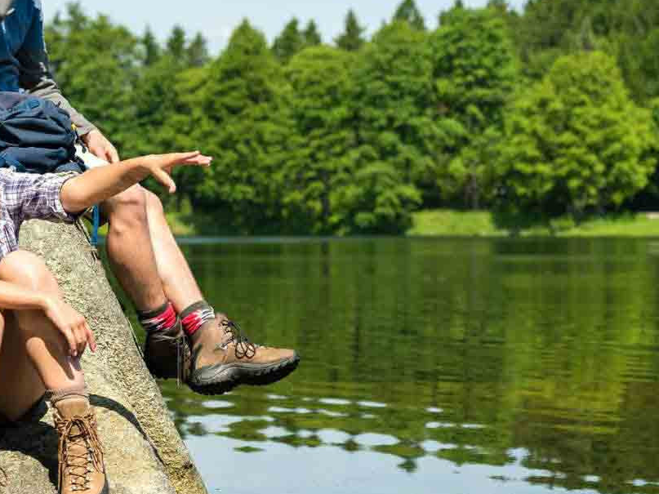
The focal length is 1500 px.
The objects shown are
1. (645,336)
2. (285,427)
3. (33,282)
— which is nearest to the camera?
(33,282)

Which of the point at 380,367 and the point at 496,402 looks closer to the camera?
the point at 496,402

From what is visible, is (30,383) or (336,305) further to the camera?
(336,305)

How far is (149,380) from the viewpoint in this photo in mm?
7472

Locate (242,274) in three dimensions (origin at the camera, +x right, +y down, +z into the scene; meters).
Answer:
(-2.11, 0.68, 36.40)

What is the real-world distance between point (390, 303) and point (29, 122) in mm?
19322

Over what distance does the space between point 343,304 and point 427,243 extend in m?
41.9

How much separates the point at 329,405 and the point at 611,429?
8.65 feet

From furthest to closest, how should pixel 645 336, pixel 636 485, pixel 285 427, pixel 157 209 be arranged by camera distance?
pixel 645 336 → pixel 285 427 → pixel 636 485 → pixel 157 209

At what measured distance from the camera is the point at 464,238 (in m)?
75.6

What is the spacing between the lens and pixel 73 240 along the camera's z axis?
25.1ft

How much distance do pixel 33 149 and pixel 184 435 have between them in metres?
4.84

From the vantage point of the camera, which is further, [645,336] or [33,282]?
[645,336]

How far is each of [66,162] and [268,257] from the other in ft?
139

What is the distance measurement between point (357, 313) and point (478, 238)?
54229mm

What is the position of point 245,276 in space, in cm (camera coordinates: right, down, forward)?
(-200, 70, 3559)

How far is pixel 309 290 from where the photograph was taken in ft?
97.9

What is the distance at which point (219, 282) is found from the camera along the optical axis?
107 feet

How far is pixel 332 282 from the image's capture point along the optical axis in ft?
107

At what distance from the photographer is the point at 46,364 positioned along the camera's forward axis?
18.7ft

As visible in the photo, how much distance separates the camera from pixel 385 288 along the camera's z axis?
3069 centimetres

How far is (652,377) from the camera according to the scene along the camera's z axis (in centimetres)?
1463

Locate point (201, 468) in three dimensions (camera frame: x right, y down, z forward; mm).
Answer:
(-851, 1468, 9944)
